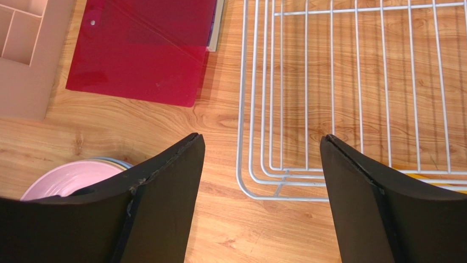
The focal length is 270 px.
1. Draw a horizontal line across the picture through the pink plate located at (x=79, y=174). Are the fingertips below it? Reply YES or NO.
NO.
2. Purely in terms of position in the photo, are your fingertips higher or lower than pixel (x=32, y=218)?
The fingertips are higher in the photo.
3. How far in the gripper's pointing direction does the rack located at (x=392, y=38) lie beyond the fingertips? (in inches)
8.1 in in the pointing direction.
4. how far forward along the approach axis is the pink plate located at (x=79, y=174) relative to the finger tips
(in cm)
I'd say 8.3 cm.
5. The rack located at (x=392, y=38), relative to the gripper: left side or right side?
From what I can see, right.
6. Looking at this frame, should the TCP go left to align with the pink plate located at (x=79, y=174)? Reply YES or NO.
YES
